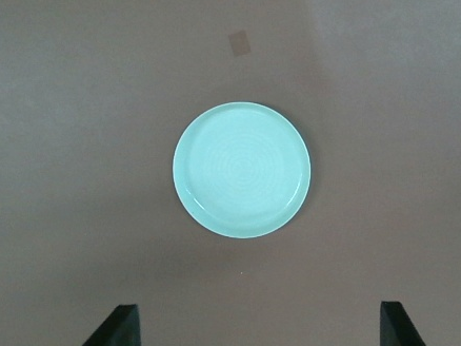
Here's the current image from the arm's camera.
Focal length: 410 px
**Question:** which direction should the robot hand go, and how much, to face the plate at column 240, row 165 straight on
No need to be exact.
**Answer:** 55mm to the left and 16mm up.

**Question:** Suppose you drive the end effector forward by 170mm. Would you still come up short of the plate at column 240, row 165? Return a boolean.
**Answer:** True

